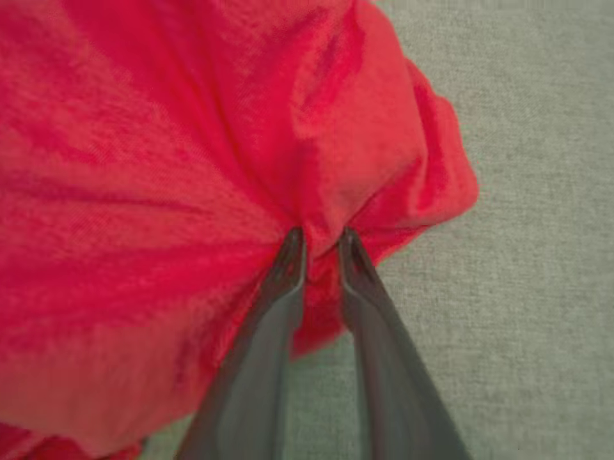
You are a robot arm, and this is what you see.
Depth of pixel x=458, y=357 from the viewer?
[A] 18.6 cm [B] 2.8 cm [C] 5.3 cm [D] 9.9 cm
D
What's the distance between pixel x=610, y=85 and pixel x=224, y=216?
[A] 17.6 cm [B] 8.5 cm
A
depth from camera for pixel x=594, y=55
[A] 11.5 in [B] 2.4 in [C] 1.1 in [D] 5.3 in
D
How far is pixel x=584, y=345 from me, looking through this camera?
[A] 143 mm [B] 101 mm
B
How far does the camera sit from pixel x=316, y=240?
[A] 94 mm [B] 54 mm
A
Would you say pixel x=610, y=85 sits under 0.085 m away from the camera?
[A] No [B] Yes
A
